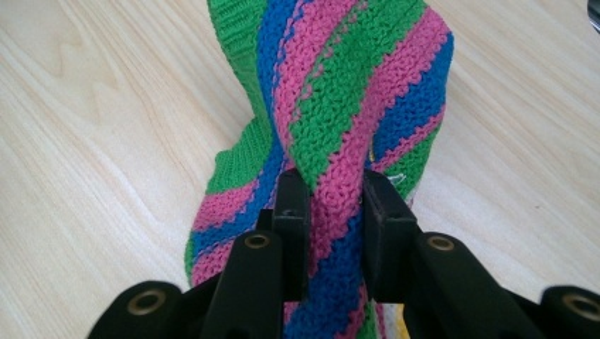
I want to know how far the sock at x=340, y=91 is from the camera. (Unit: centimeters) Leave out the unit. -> 8.5
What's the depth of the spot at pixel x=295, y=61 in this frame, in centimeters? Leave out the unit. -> 8.7
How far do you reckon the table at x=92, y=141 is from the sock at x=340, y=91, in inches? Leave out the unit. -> 6.5
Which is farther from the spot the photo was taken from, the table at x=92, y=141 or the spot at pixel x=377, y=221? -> table at x=92, y=141
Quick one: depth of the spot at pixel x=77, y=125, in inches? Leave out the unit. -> 7.3
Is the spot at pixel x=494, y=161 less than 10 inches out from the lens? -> Yep.
